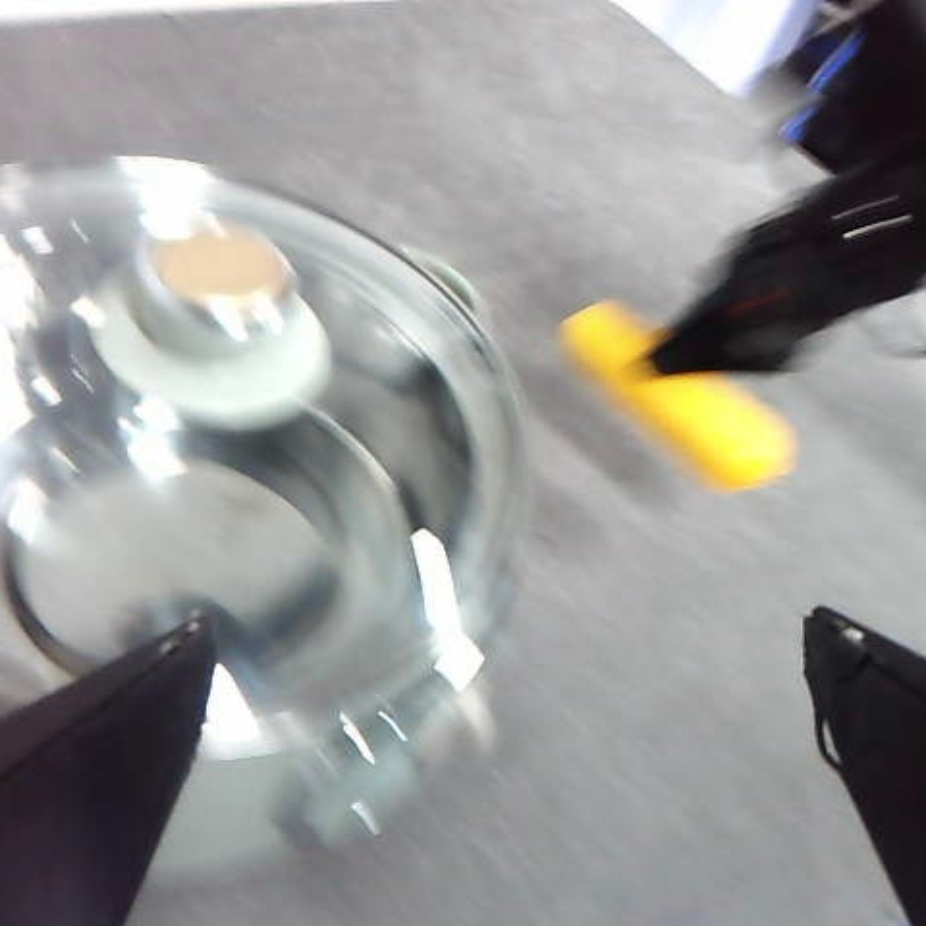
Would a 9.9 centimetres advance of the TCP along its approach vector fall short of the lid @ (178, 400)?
Yes.
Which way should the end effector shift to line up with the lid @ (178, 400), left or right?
Left.
